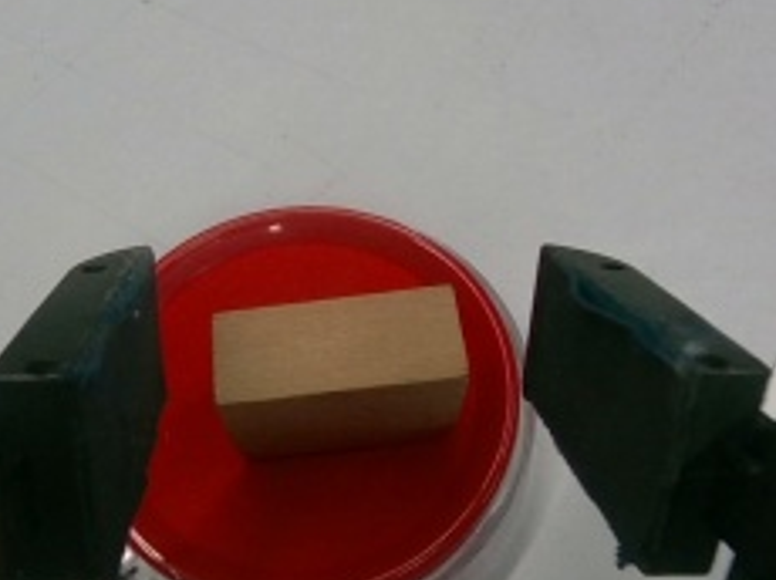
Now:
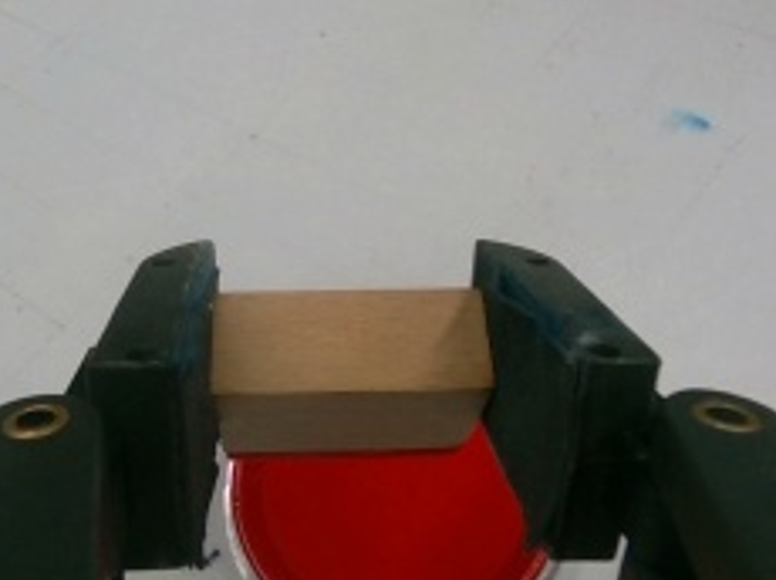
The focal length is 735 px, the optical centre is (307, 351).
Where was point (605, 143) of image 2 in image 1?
[570, 1]
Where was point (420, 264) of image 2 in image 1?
[345, 140]
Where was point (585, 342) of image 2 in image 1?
on the gripper
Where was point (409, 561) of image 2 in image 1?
[316, 492]
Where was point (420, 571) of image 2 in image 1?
[330, 505]
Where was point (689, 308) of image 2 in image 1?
[675, 184]
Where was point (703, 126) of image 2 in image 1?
out of view
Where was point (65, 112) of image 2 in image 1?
out of view
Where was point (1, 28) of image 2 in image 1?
out of view
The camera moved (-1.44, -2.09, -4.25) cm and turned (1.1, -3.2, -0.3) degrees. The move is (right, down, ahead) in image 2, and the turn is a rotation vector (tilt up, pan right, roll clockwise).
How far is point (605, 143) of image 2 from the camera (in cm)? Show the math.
Same point in image 1: (570, 1)
Lens distortion: small
Without the rotation = (570, 1) rotated by (-1.1, 3.2, 0.3) degrees = (617, 12)
Shift in y = 12 - 143 = -131 px
Pixels from centre = 12 - 351 = -339 px
Depth = (focal length * move down - pixels from centre * move ahead) / shift = (735 * (-2.09) - (-339) * (-4.25)) / (-131) = (-1536.15 - 1440.75) / (-131) = -2976.9 / (-131) = 22.7 cm
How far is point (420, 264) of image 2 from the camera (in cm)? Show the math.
Same point in image 1: (345, 140)
Lens distortion: small
Without the rotation = (345, 140) rotated by (-1.1, 3.2, 0.3) degrees = (387, 155)
Shift in y = 155 - 264 = -109 px
Pixels from centre = 155 - 351 = -196 px
Depth = (focal length * move down - pixels from centre * move ahead) / shift = (735 * (-2.09) - (-196) * (-4.25)) / (-109) = (-1536.15 - 833) / (-109) = -2369.15 / (-109) = 21.7 cm
